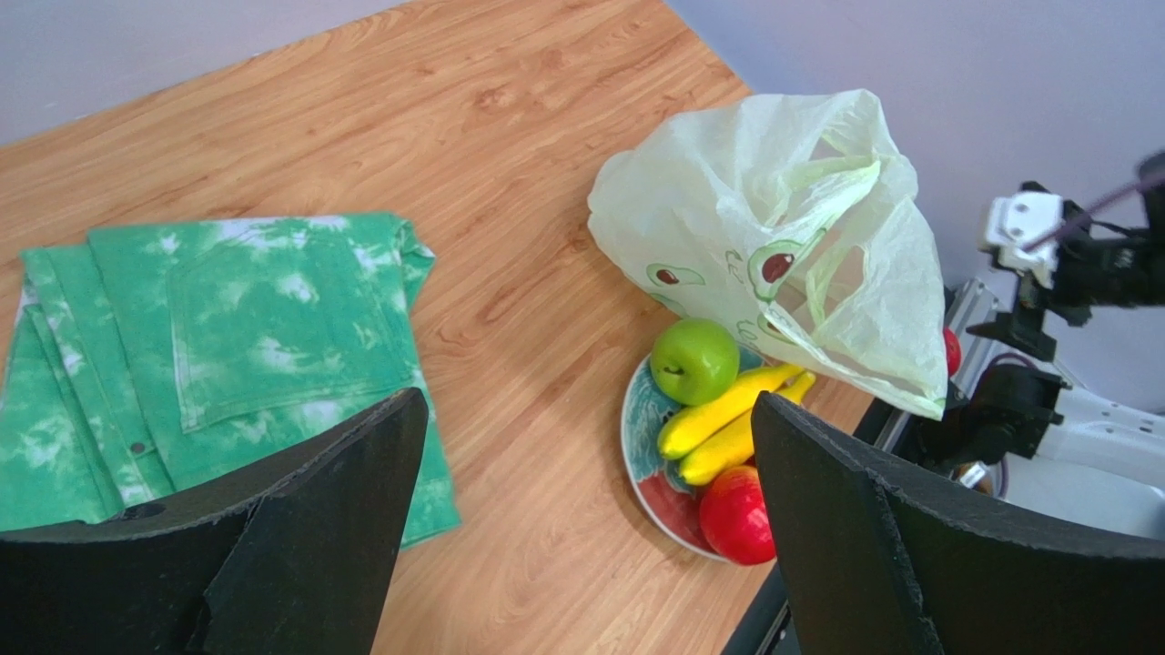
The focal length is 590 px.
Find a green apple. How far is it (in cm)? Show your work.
Pixel: (693, 351)
Edge pixels: (663, 392), (726, 329)
Apparent size = sqrt((726 - 663)^2 + (392 - 329)^2) = 89 px
True size: about 7.9 cm
Depth = focal length * true size / apparent size = 590 * 7.9 / 89 = 52.4 cm
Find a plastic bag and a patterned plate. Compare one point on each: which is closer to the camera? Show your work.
Plastic bag: at (693, 196), depth: about 41.3 cm
Patterned plate: at (669, 498), depth: about 53.2 cm
Comparison: 41.3 < 53.2
Closer to the camera: plastic bag
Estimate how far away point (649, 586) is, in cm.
51.1
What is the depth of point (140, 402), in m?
0.402
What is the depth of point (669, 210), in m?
0.452
